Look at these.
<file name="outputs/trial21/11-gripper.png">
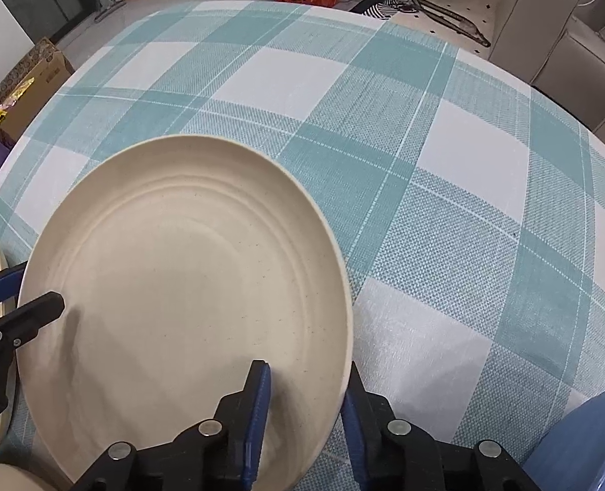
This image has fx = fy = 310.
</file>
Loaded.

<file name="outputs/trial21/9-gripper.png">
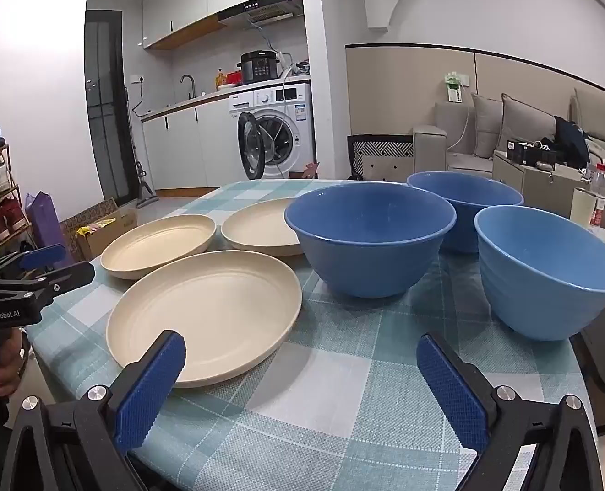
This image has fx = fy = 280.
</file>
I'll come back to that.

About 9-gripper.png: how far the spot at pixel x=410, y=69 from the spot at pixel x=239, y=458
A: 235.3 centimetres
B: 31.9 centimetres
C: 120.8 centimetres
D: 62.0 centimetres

A: 235.3 centimetres

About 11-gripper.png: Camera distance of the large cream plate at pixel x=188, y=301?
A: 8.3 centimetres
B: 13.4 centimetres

B: 13.4 centimetres

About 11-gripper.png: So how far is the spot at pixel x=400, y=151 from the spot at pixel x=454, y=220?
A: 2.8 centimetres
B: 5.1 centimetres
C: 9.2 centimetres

B: 5.1 centimetres

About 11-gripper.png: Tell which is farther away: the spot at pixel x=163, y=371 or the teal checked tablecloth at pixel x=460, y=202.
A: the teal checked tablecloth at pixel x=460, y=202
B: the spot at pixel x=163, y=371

A: the teal checked tablecloth at pixel x=460, y=202

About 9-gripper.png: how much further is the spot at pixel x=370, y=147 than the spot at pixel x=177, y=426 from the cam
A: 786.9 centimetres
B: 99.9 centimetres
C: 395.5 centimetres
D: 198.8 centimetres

D: 198.8 centimetres

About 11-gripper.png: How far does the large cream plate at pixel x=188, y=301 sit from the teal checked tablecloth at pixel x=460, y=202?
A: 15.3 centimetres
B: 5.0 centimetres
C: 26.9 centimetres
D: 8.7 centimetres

A: 15.3 centimetres

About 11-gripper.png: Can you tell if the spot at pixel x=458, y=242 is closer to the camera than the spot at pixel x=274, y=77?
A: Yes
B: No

A: Yes

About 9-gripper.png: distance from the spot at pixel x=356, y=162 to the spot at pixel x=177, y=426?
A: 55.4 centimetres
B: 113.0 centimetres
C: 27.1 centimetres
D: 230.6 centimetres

D: 230.6 centimetres

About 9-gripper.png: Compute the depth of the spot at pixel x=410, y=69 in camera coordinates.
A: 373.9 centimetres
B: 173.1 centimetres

B: 173.1 centimetres

